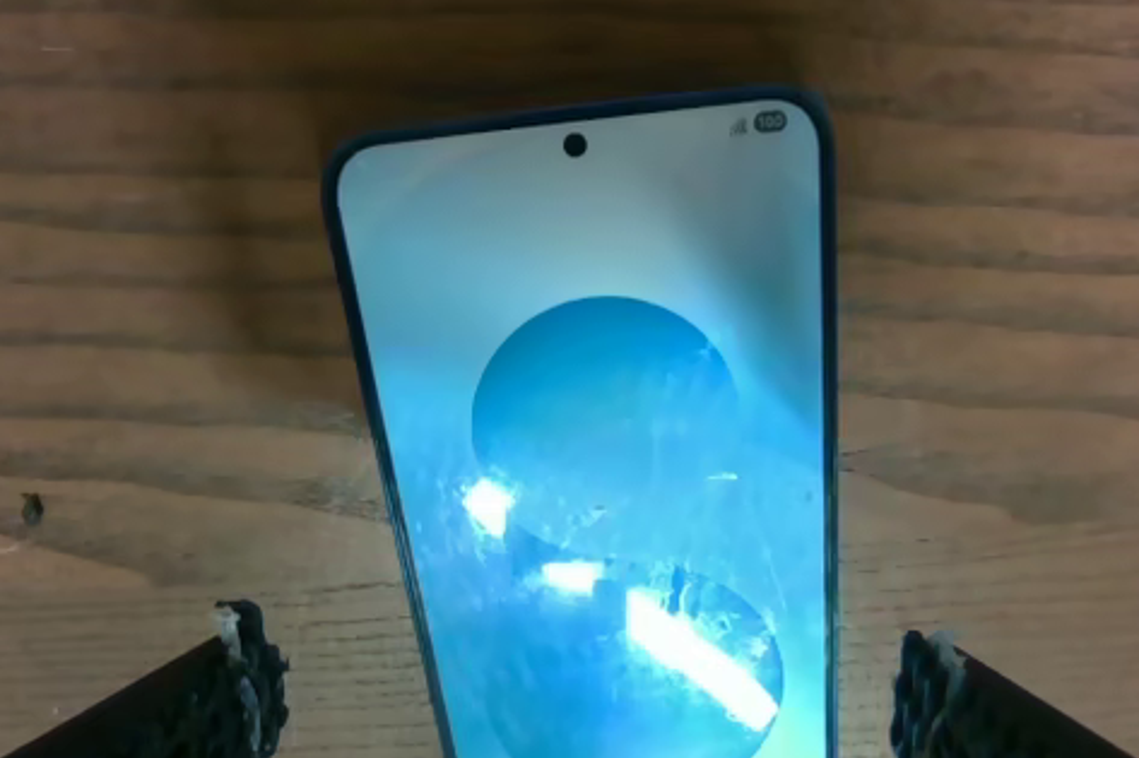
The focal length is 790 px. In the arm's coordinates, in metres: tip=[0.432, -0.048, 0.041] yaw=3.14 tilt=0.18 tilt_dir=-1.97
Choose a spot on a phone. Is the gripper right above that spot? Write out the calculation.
Phone: pixel (583, 434)
Where the gripper would land: (571, 542)
Error right in the image ≈ 0.002 m
Error up in the image ≈ 0.019 m
Image right, in the arm's axes = (cos(yaw), sin(yaw)) = (cos(3.14), sin(3.14)) = (-1.000, 0.002)
Image up, in the arm's axes = (-sin(yaw), cos(yaw)) = (-0.002, -1.000)
Move = error right × image right + error up × image up = 0.002 × (-1.000, 0.002) + 0.019 × (-0.002, -1.000) = (-0.002, -0.019) m
Target = tip + move = (0.432, -0.048) + (-0.002, -0.019) = (0.430, -0.067) m
Length of the move = √((-0.002)² + (-0.019)²) = 0.019 m
Lined up (within 0.02 m)? 0.019 < 0.02, so yes
